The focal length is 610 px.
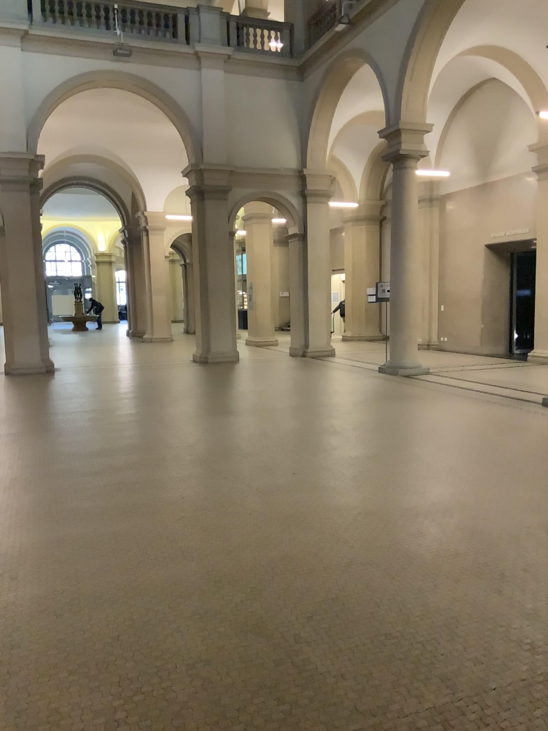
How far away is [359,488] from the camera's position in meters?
4.83

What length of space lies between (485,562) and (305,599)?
1.12 metres

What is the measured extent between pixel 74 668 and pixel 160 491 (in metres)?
2.25

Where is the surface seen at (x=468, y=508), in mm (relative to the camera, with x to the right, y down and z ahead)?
(1396, 1078, 4328)

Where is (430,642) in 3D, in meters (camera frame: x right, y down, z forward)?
(0.71, 1.27, 2.70)

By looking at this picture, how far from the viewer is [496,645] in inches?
105

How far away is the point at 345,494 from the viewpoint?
15.5 ft

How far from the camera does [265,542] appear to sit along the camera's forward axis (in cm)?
385

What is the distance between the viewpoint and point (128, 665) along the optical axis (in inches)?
102

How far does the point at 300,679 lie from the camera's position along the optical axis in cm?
247

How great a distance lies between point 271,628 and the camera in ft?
9.36

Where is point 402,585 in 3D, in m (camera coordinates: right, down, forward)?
(0.69, 1.22, 3.24)

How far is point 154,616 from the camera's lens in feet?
9.75

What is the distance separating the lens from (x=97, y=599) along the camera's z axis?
124 inches
